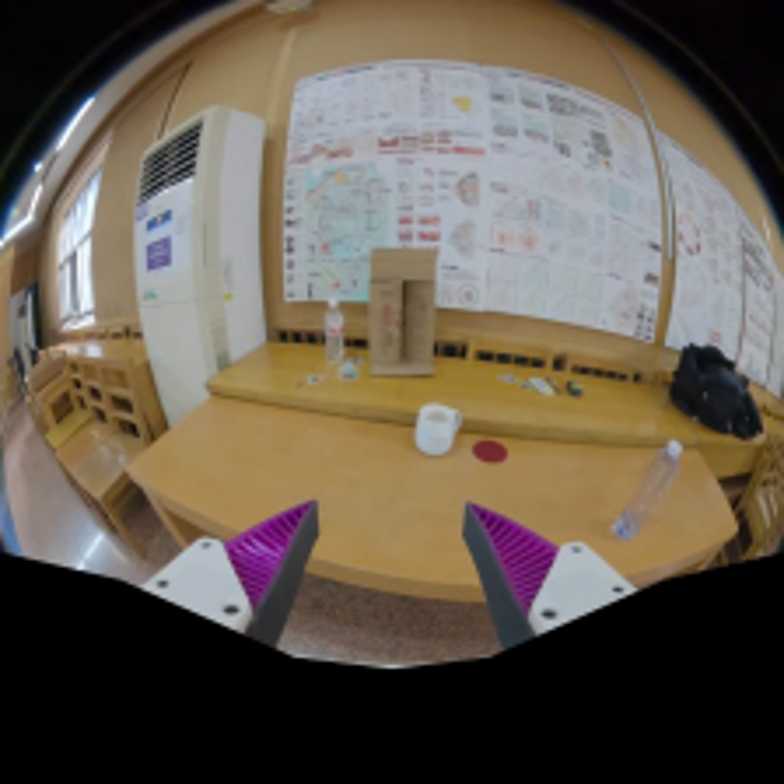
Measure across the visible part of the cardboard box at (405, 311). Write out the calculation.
True span ≈ 21.5 cm
Opposite edges: (369, 310), (432, 312)
Span in pixels = √((432 - 369)² + (312 - 310)²) = 63 px
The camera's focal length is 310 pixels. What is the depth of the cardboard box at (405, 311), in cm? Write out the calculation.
Depth = focal length × true span / span in pixels = 310 × 21.5 / 63 = 105.8 cm
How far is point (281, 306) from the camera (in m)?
1.292
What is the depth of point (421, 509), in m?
0.567
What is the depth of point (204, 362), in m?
0.977
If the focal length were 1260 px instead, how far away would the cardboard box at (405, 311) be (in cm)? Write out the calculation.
Depth = focal length × true span / span in pixels = 1260 × 21.5 / 63 = 430.0 cm
